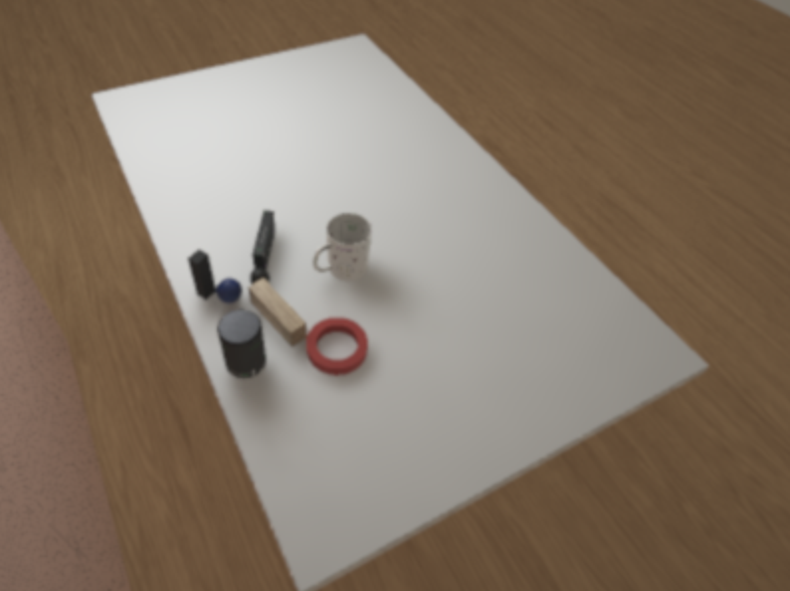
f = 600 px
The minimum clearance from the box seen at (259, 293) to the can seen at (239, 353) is 4.5 cm.
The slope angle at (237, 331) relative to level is 1 deg.
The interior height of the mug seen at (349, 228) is 10.7 cm.
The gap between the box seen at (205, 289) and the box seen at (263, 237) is 8.3 cm.
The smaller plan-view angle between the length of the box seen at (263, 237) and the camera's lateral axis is 88 deg.
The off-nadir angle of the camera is 39 deg.
